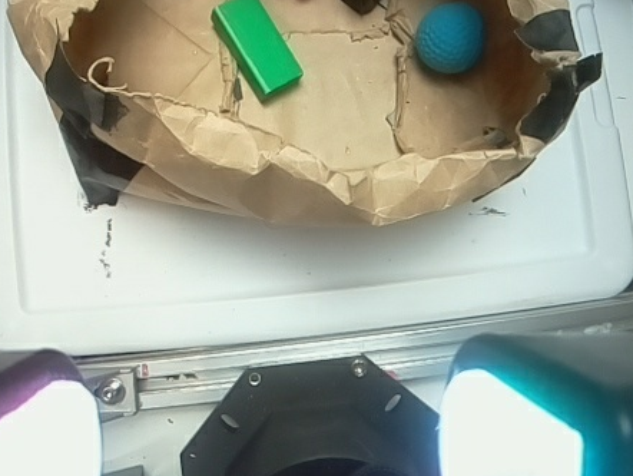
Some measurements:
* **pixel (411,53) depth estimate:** 11 inches
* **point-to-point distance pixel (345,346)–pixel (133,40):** 8 inches
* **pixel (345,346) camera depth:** 11 inches
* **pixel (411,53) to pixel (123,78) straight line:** 7 inches
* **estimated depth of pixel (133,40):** 10 inches
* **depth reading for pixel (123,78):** 10 inches
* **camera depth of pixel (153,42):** 10 inches
